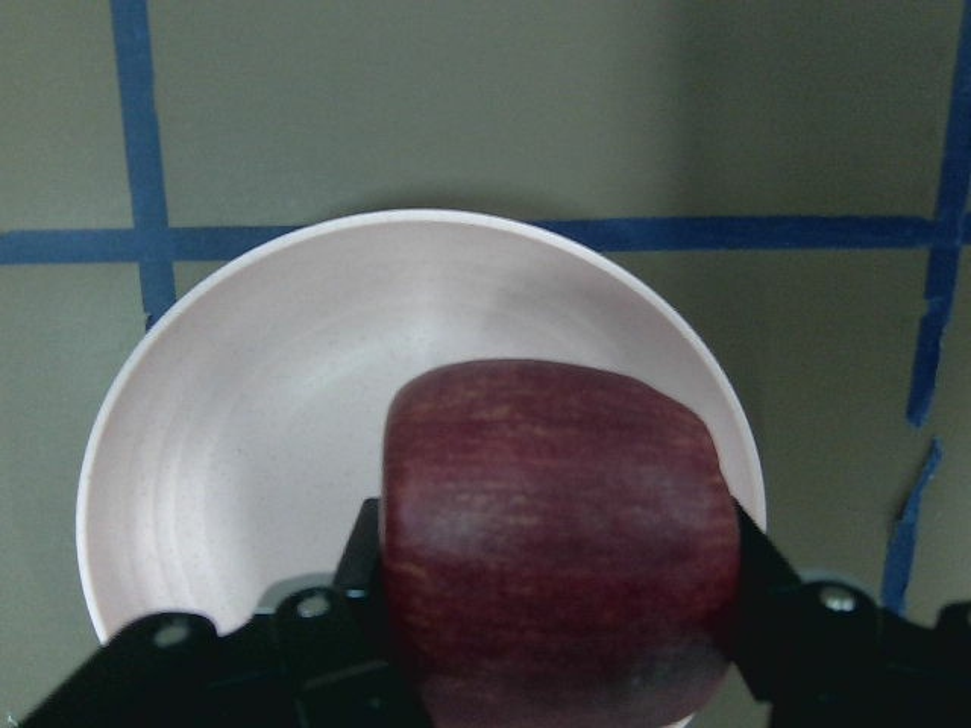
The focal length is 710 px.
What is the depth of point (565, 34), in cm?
20.0
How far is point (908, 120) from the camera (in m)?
0.209
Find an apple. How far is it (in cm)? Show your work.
Pixel: (562, 530)
Edges: (381, 543), (738, 543)
Apparent size = 738 - 381 = 357 px
Physical size ≈ 6.3 cm
Depth = focal length * physical size / apparent size = 710 * 6.3 / 357 = 12.5 cm
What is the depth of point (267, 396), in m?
0.211
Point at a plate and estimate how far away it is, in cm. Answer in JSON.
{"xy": [231, 469], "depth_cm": 21.6}
